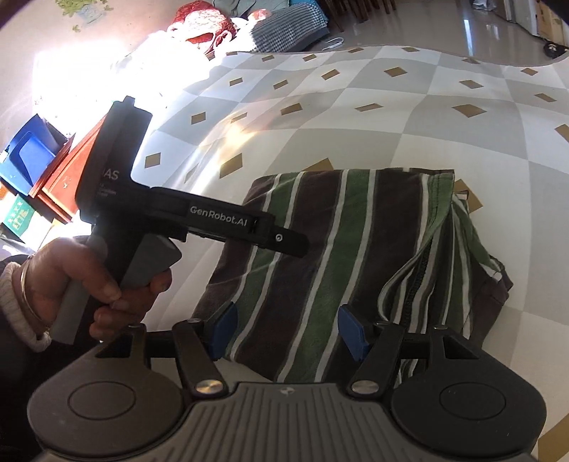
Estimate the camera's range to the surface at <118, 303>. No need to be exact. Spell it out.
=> Six inches
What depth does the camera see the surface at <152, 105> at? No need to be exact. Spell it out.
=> Twenty-nine inches
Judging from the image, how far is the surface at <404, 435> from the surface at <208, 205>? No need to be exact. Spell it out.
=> Six inches
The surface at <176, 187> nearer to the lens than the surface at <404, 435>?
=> No
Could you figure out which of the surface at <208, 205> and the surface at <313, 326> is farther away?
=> The surface at <313, 326>
